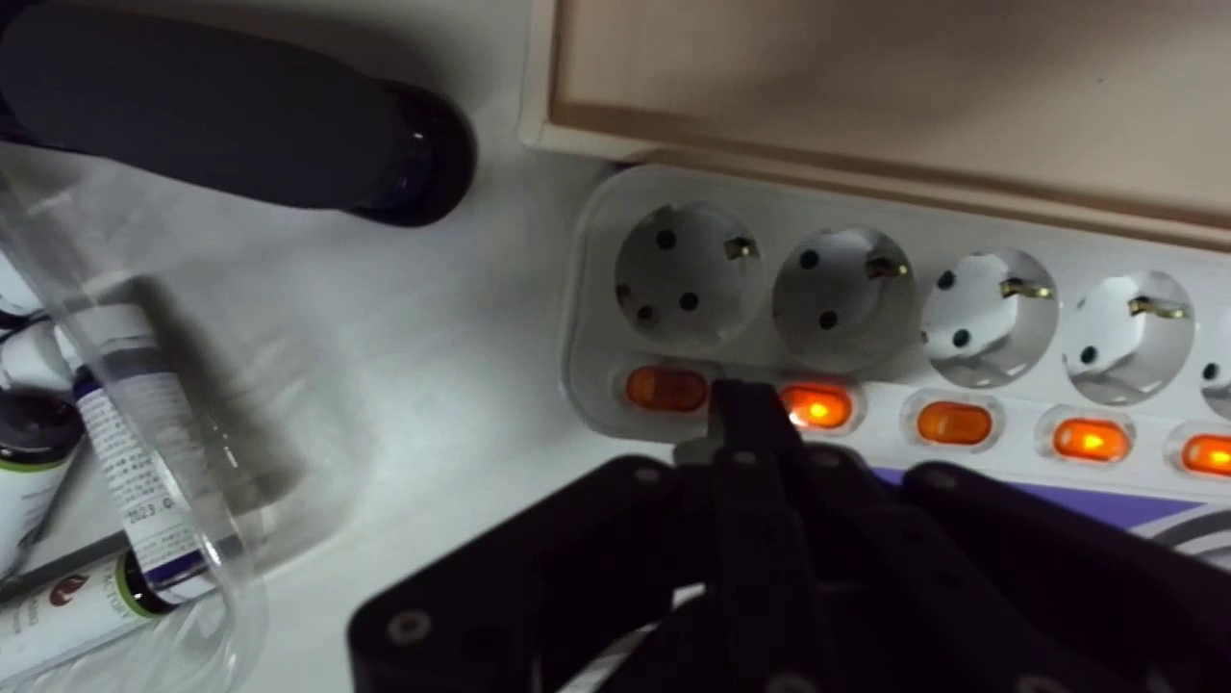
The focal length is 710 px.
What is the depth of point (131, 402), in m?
0.190
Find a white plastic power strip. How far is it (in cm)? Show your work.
Pixel: (1066, 352)
Edge pixels: (892, 467), (922, 207)
Apparent size = sqrt((922 - 892)**2 + (467 - 207)**2) = 262 px
Actual size ~ 7.3 cm
Depth = focal length * actual size / apparent size = 710 * 7.3 / 262 = 19.8 cm
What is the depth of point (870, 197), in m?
0.182
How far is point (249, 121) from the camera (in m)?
0.150
